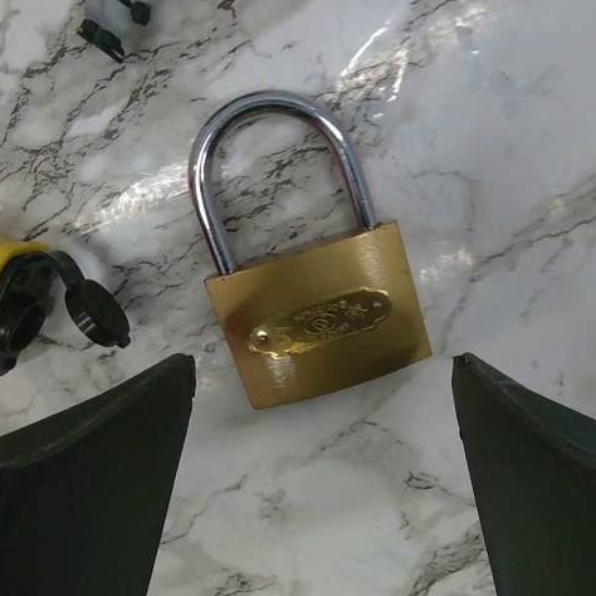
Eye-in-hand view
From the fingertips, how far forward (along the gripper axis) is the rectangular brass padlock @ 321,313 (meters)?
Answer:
Close to 0.02 meters.
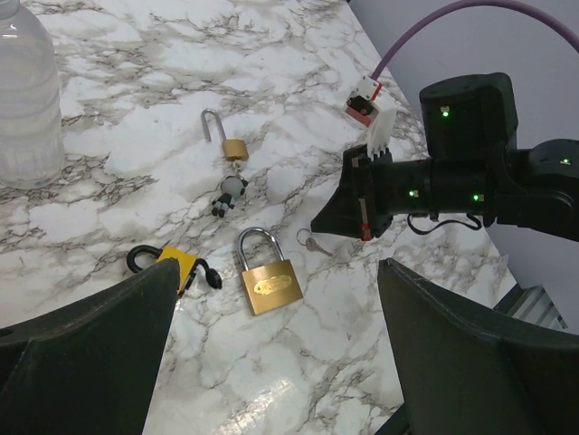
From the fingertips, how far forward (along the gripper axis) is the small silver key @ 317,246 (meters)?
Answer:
Close to 0.20 meters.
